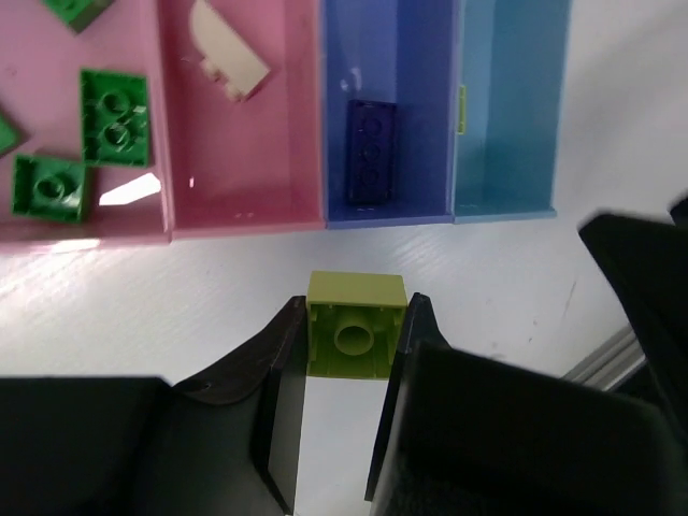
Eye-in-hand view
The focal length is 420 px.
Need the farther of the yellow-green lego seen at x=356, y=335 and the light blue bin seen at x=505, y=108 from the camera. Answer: The light blue bin.
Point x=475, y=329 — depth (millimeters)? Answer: I'd estimate 353 mm.
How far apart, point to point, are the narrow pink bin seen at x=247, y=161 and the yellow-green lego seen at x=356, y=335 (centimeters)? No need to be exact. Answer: It's about 16 cm.
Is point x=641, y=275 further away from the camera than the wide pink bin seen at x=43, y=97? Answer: no
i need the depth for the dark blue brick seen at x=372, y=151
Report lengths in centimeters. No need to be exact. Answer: Estimated at 28 cm.
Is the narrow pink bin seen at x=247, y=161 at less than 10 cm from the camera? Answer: no
